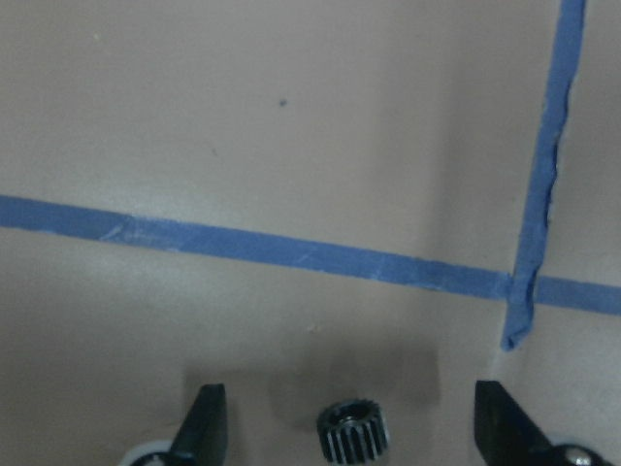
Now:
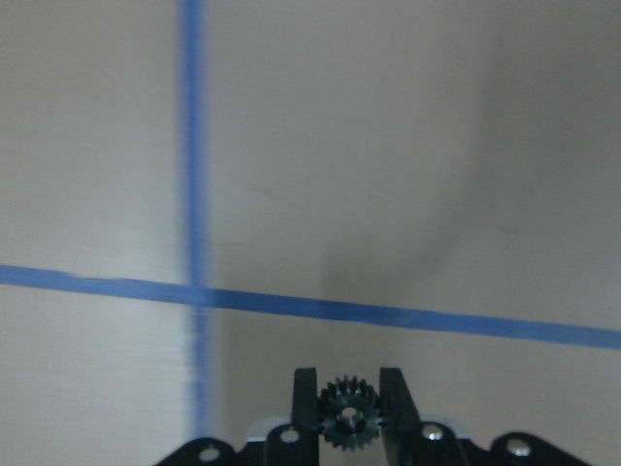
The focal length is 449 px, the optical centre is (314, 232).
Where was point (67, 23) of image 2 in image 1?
out of view
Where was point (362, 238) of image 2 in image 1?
out of view
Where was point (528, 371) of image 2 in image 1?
[234, 316]
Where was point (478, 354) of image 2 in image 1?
[156, 286]
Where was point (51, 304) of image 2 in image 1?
out of view
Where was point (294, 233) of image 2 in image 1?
out of view
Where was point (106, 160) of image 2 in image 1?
out of view
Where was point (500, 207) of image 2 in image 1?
[183, 50]
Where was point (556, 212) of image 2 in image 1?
[268, 64]
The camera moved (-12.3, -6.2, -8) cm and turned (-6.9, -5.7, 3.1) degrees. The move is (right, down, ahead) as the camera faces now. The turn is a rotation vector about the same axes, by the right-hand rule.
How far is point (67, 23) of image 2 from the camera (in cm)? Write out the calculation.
In image 1: out of view, so can't triangulate
Depth by eye ≈ 21.3 cm
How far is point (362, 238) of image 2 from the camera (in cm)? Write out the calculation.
In image 1: out of view, so can't triangulate
Depth by eye ≈ 22.6 cm
